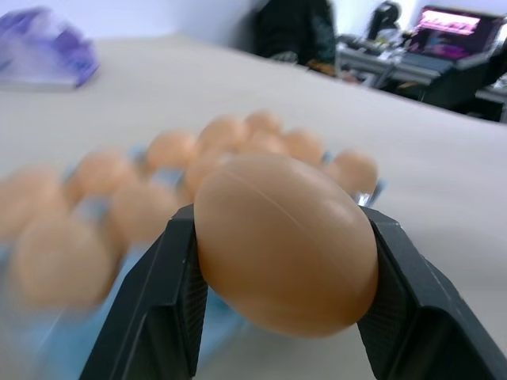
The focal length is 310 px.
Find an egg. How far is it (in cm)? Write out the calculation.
Pixel: (287, 245)
Edges: (212, 174), (357, 319)
Size in pixels = sqrt((357 - 212)^2 + (319 - 174)^2) = 205 px
True size ≈ 4.8 cm
Depth = focal length * true size / size in pixels = 310 * 4.8 / 205 = 7.3 cm
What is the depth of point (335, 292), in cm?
6.7
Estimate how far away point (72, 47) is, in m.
0.420
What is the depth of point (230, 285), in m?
0.073
